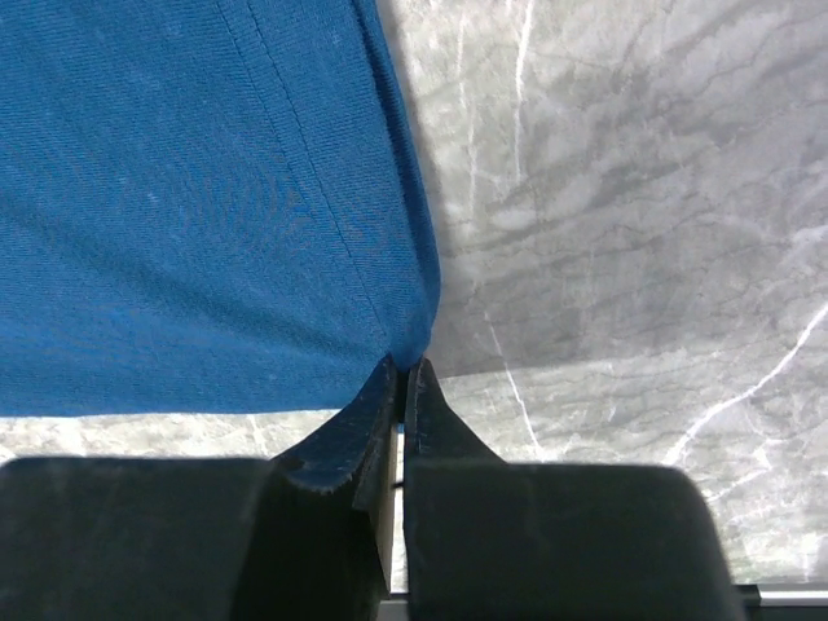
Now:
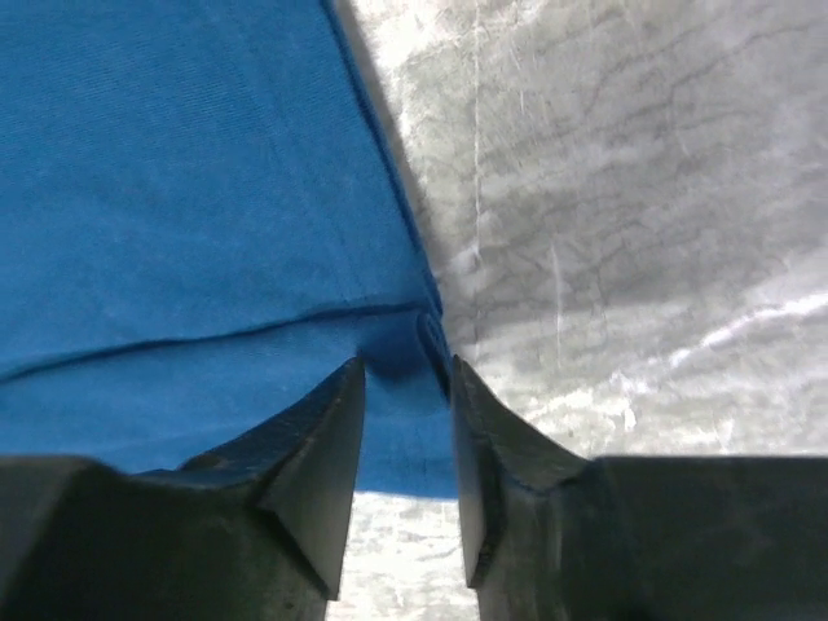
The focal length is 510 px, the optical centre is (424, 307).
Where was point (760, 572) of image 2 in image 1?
on the gripper
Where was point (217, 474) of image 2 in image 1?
on the gripper
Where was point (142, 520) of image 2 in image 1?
on the gripper
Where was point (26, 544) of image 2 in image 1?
on the gripper
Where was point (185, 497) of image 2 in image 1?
on the gripper
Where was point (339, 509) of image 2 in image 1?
on the gripper
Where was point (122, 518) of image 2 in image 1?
on the gripper
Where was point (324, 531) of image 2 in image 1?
on the gripper
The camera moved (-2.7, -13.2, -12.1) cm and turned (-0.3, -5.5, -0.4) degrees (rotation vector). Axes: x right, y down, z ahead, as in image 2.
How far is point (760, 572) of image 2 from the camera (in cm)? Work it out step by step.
In image 1: it moves with the camera, so can't triangulate
Depth by eye ≈ 2.9 cm
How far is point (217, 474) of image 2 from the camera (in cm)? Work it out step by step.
In image 1: it moves with the camera, so can't triangulate
Depth by eye ≈ 6.8 cm
